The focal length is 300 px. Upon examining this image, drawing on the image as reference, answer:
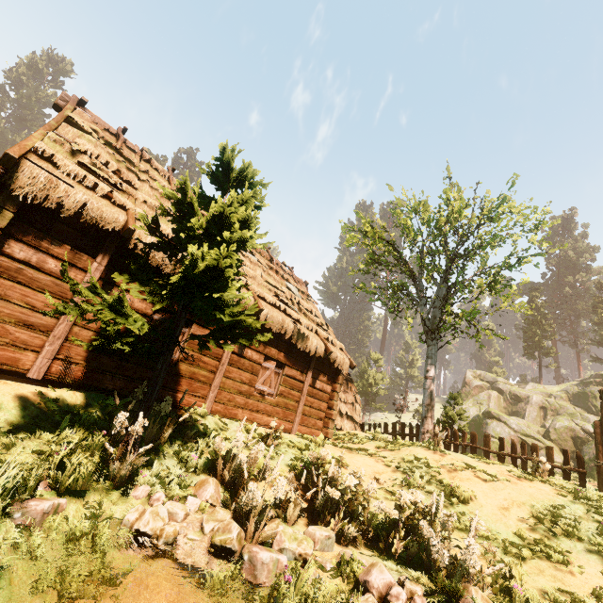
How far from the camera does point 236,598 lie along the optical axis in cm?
338

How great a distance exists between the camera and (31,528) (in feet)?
10.2

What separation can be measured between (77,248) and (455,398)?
62.0 ft

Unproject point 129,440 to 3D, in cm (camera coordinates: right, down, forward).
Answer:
(-279, 226, 490)

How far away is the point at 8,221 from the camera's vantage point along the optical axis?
5395 mm

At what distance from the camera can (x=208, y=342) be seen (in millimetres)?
8656

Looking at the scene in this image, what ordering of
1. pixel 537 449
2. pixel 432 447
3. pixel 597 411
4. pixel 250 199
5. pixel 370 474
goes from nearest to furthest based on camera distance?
pixel 250 199
pixel 370 474
pixel 432 447
pixel 537 449
pixel 597 411

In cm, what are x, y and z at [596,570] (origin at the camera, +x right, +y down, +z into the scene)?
(561, 511, 573)

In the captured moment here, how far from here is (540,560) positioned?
19.4 feet

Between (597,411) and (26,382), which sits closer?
(26,382)

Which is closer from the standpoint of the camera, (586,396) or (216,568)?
(216,568)

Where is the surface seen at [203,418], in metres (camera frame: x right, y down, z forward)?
(-2.54, 3.05, 7.85)

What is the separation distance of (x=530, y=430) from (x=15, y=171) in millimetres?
41453

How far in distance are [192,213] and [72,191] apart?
8.20 ft

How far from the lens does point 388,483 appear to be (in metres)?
7.83

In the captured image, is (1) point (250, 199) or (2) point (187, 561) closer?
(2) point (187, 561)

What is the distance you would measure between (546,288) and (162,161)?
281ft

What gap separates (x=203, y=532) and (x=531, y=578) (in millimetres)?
5924

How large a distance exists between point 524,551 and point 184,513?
6.64m

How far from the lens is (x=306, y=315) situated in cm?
1333

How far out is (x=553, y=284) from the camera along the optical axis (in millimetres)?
62250

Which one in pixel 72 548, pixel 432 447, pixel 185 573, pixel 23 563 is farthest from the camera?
pixel 432 447

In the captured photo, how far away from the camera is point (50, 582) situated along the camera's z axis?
282 cm
